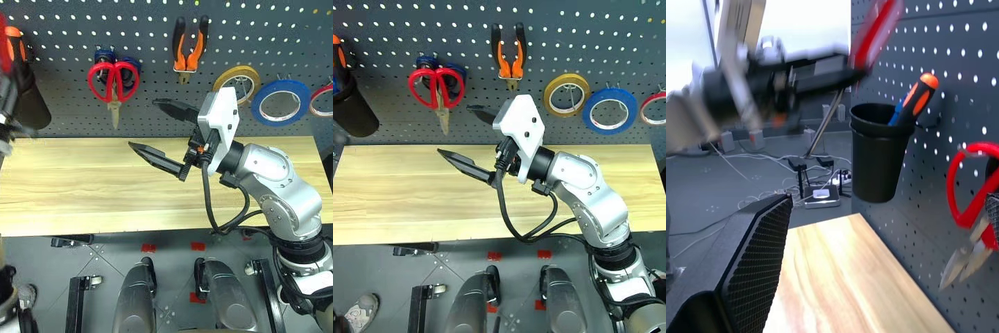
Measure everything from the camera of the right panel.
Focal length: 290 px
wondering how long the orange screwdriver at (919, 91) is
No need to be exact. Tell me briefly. The span of the orange screwdriver at (919, 91) along its longest direction is 6 cm.
